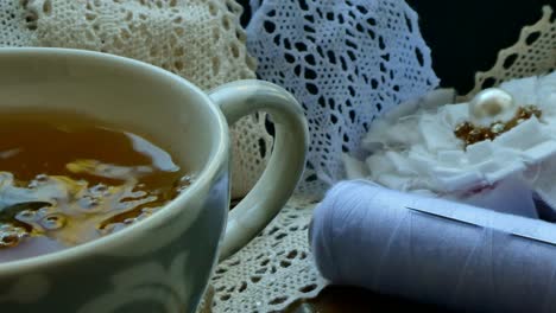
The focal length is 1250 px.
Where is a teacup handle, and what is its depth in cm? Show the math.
Location: (278, 160)
Edge pixels: (254, 236), (271, 84)
Size in pixels = √((271 - 254)² + (236 - 84)²) = 153 px
True size ≈ 4.0 cm
Depth = focal length × true size / size in pixels = 1250 × 4.0 / 153 = 32.7 cm
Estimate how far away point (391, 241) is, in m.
0.401
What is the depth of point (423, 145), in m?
0.485
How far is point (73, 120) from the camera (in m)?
0.323
